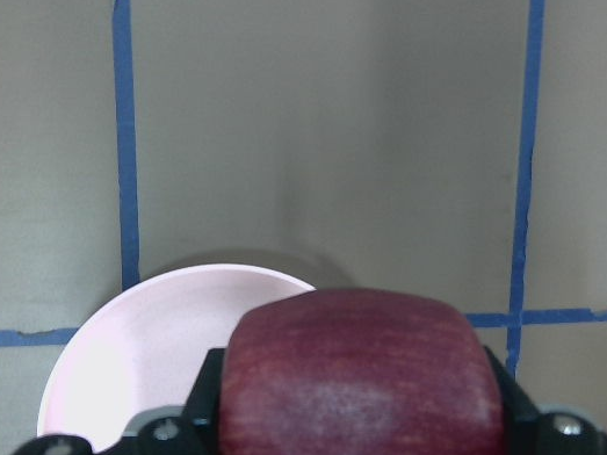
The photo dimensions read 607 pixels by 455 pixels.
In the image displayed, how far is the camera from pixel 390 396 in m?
0.11

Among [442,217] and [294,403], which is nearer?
[294,403]

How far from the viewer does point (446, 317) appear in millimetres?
135

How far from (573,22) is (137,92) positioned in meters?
0.27

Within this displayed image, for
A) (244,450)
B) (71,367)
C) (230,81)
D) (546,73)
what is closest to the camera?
(244,450)

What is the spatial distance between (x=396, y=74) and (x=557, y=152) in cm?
11.6

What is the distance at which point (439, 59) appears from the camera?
327mm

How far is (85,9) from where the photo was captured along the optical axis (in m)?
0.29

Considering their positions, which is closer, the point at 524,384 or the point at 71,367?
the point at 71,367

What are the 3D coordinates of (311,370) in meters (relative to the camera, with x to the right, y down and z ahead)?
(0.002, 0.031, 0.117)

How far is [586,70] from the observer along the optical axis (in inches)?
13.44

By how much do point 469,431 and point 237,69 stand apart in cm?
24.9

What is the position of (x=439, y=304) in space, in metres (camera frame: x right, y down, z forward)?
(0.036, 0.020, 0.142)

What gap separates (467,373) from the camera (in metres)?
0.12

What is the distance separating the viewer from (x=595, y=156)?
0.35m

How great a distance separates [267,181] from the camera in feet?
1.05

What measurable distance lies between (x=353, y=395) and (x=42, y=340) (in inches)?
10.05

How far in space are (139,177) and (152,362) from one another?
10.7 centimetres

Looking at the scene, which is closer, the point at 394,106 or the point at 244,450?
the point at 244,450

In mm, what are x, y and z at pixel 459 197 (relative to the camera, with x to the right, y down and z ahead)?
(97, -18, 338)

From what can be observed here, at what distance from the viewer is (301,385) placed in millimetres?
116

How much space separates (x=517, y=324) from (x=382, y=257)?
0.340 ft

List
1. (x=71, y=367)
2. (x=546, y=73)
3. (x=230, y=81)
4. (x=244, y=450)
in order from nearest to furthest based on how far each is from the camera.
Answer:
(x=244, y=450) → (x=71, y=367) → (x=230, y=81) → (x=546, y=73)
